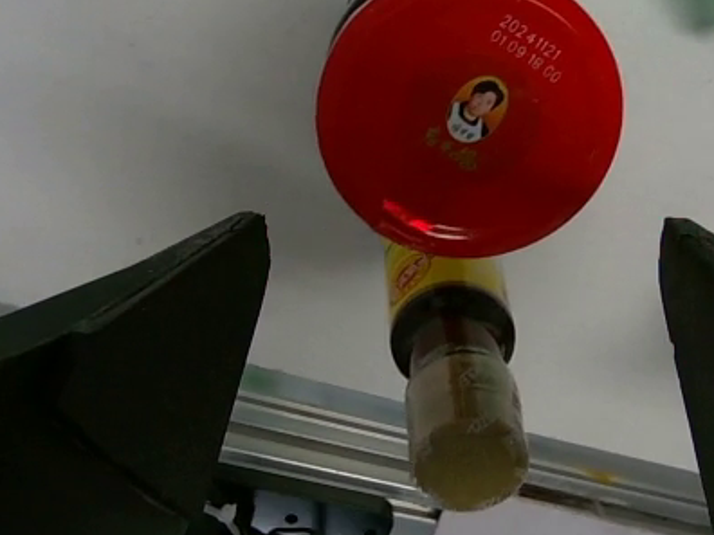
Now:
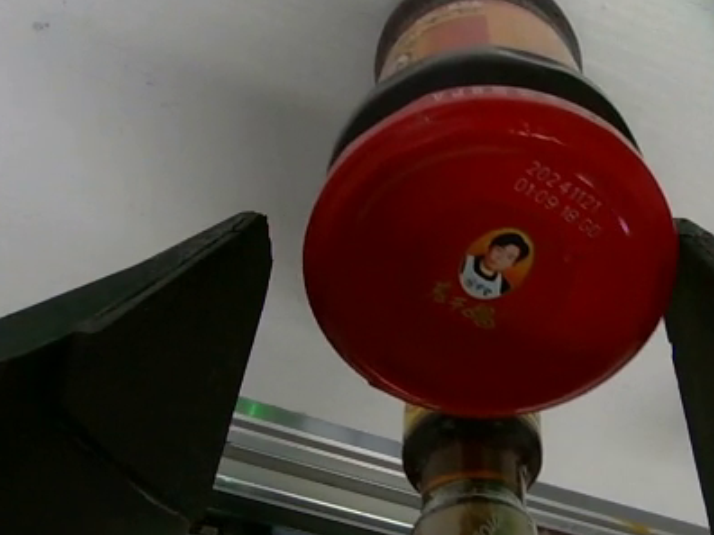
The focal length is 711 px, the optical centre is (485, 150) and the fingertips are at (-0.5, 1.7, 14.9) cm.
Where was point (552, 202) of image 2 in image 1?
[521, 51]
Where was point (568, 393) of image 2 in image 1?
[542, 229]
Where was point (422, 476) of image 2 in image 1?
[412, 352]
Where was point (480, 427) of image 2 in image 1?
[461, 297]
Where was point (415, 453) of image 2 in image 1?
[402, 336]
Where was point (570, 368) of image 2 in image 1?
[544, 205]
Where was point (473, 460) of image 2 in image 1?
[456, 329]
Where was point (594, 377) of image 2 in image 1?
[563, 214]
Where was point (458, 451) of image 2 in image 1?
[440, 325]
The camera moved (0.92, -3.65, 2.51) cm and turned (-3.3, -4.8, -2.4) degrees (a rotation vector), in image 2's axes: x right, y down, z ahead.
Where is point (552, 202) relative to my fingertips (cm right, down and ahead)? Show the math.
Match in image 1: (521, 51)
Lens distortion: small
With the camera's turn undone = (521, 51) rotated by (3.3, 4.8, 2.4) degrees = (587, 11)
Shift in y = 11 - 202 = -191 px
Pixels from centre = 11 - 150 = -139 px
Depth = (focal length · move down - pixels from centre · move ahead) / shift = (711 · (-3.65) - (-139) · 2.51) / (-191) = (-2595.15 - (-348.89)) / (-191) = -2246.26 / (-191) = 11.8 cm
Right of the camera = (x - centre x) · depth / focal length = (552 - 485) · 11.8 / 711 = 1.1 cm
Down from the camera = (y - centre y) · depth / focal length = (202 - 150) · 11.8 / 711 = 0.9 cm
From the fingertips = (right, down, depth) - fingertips = (1.1, 0.9, 11.8) - (-0.5, 1.7, 14.9) = (1.6, -0.8, -3.1) cm
Is that point where the fingertips would close? no
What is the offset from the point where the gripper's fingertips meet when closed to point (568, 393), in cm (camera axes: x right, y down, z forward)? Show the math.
Match in image 1: (542, 229)
Lens distortion: small
With the camera's turn undone = (542, 229) rotated by (3.3, 4.8, 2.4) degrees = (600, 192)
Shift in y = 192 - 393 = -201 px
Pixels from centre = 192 - 150 = 42 px
Depth = (focal length · move down - pixels from centre · move ahead) / shift = (711 · (-3.65) - 42 · 2.51) / (-201) = (-2595.15 - 105.42) / (-201) = -2700.57 / (-201) = 13.4 cm
Right of the camera = (x - centre x) · depth / focal length = (568 - 485) · 13.4 / 711 = 1.6 cm
Down from the camera = (y - centre y) · depth / focal length = (393 - 150) · 13.4 / 711 = 4.6 cm
From the fingertips = (right, down, depth) - fingertips = (1.6, 4.6, 13.4) - (-0.5, 1.7, 14.9) = (2.1, 2.9, -1.5) cm
Is that point where the fingertips would close? maybe
